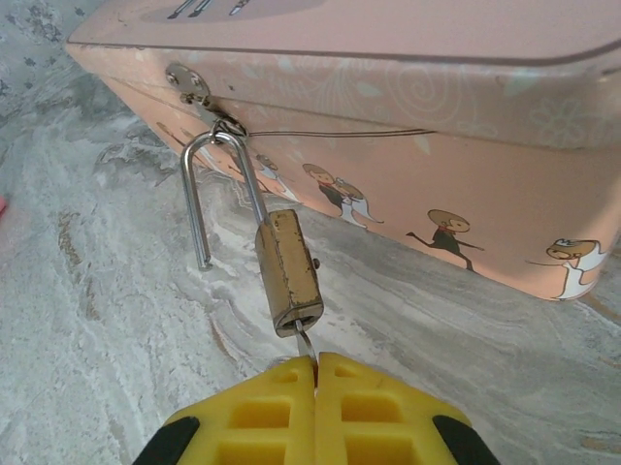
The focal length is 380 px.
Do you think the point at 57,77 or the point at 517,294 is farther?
the point at 57,77

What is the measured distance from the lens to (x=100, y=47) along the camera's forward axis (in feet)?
0.517

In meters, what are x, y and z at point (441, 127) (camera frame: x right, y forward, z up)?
(0.026, 0.077, 0.022)

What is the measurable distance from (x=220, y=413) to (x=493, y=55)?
0.076m

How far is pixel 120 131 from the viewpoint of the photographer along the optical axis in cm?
31.2

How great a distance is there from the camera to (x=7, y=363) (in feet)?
0.693

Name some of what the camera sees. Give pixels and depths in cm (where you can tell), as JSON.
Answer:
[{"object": "small brass padlock", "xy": [289, 271], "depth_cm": 9.4}, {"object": "thin silver key", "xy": [304, 344]}, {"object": "pink picture tin", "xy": [437, 116], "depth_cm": 7.5}]

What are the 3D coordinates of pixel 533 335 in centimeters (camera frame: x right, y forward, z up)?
(6.6, 11.2, -3.1)

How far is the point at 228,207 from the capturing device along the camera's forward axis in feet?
0.664

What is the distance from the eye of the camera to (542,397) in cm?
10.4

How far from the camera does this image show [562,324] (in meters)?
0.111

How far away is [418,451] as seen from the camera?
56 mm

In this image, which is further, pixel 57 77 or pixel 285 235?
pixel 57 77

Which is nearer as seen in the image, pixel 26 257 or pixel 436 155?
pixel 436 155

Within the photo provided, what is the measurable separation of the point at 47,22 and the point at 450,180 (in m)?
0.694

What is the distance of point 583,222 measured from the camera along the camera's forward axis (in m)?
0.079

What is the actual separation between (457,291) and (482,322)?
0.043ft

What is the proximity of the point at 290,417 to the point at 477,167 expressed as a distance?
64 millimetres
